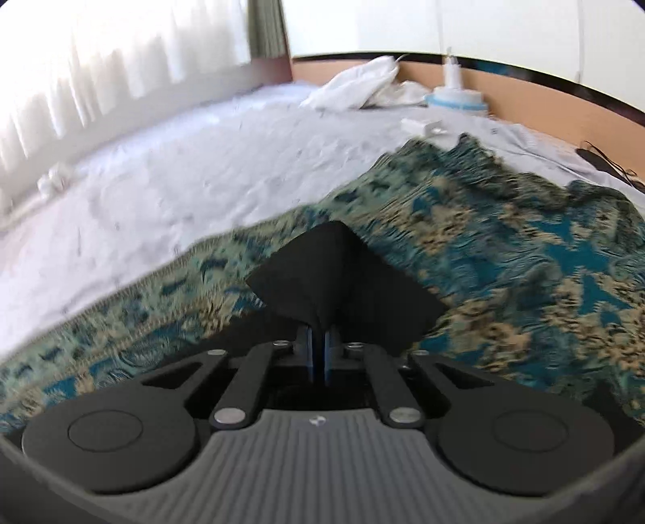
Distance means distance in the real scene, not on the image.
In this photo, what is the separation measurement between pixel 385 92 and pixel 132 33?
1.09m

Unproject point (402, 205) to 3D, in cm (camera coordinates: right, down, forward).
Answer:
(8.6, -5.5, 30.6)

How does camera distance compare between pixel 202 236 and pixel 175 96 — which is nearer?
pixel 202 236

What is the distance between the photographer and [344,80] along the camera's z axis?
27.35 inches

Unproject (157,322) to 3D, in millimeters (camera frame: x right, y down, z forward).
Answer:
(-145, 57, 236)

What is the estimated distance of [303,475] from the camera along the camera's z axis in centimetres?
4.1

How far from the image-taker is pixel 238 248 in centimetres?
29.5

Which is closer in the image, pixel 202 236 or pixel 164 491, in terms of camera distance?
pixel 164 491

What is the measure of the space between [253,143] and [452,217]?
42.4 centimetres

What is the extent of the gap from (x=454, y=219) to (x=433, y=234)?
0.116 ft

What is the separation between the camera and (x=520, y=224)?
0.843ft

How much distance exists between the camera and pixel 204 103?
1.15 meters

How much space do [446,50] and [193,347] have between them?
836 millimetres

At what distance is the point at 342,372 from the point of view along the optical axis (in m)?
0.09

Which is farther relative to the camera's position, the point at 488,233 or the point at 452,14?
the point at 452,14

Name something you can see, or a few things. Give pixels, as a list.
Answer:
- black pants (322, 278)

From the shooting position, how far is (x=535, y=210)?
26.8 cm

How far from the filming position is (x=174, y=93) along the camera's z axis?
1060 mm
